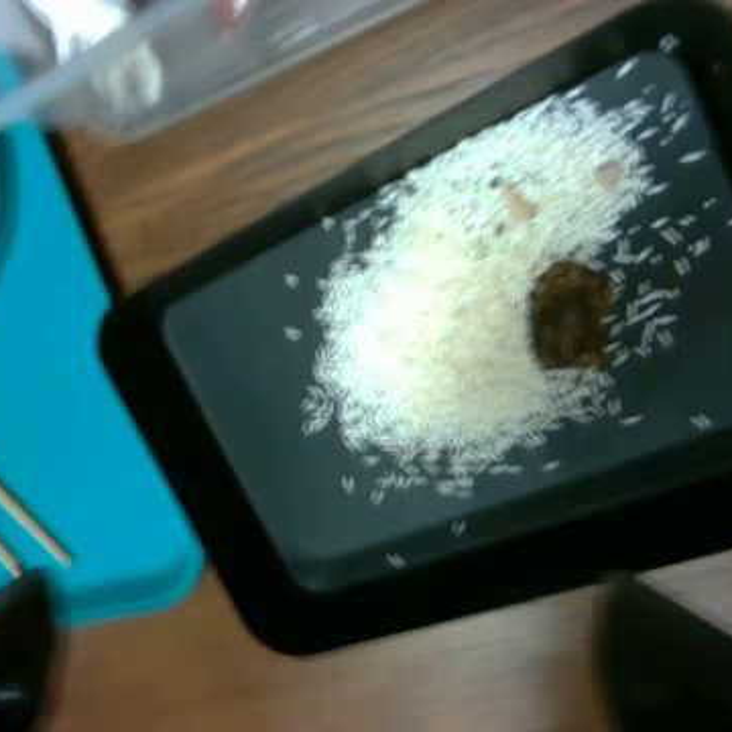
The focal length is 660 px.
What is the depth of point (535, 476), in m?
0.291
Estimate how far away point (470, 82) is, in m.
0.258
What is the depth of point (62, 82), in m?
0.198
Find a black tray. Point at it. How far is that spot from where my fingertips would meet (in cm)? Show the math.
Where the fingertips would meet: at (324, 605), depth ≈ 9.5 cm
Black tray: at (346, 570), depth ≈ 33.3 cm
Ahead = object depth - fingertip depth = 33.3 - 9.5 = 23.8 cm
Right of the fingertips ≈ 1.1 cm
Down from the fingertips ≈ 7.0 cm
Straight-line distance = √(ahead² + right² + down²) = √(23.8² + 1.1² + 7.0²) = 24.8 cm
